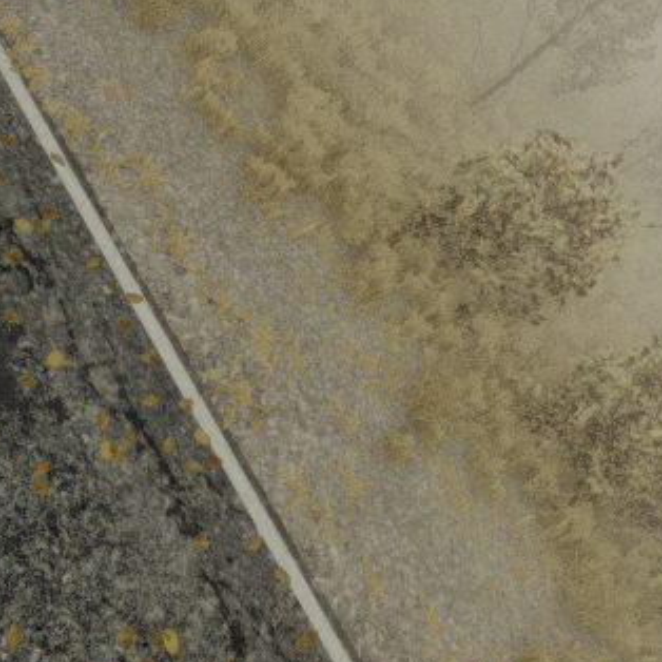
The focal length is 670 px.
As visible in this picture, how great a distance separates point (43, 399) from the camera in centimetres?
449

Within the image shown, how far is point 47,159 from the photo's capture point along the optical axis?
17.9 feet

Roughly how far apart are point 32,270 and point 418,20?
33.8 ft

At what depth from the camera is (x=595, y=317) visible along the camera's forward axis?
11.7 metres

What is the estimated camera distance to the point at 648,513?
9.19m

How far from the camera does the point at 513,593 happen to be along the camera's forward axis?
732 centimetres

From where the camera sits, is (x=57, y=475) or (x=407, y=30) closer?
(x=57, y=475)

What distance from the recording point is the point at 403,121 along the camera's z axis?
32.0ft

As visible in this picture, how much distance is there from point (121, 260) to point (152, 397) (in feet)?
4.14

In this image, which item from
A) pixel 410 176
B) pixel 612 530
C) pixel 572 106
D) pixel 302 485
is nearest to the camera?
pixel 302 485

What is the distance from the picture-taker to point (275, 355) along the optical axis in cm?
638

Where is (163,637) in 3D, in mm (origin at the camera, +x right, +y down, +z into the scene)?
(-1110, 1980, 4393)

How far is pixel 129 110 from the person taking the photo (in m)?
6.64

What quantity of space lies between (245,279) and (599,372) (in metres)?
4.19

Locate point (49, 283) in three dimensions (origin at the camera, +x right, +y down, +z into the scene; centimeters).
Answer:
(-218, -37, 493)

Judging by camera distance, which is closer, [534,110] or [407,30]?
[407,30]

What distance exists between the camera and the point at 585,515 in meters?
8.38

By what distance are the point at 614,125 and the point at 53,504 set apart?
15.8 m

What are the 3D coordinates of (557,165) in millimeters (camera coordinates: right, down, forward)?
(2648, -2023, 8572)

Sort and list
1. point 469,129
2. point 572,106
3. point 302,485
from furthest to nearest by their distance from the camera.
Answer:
point 572,106
point 469,129
point 302,485

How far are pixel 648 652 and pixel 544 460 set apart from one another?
217cm

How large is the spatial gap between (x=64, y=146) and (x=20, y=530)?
3412 millimetres

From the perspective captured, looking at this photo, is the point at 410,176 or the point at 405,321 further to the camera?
the point at 410,176
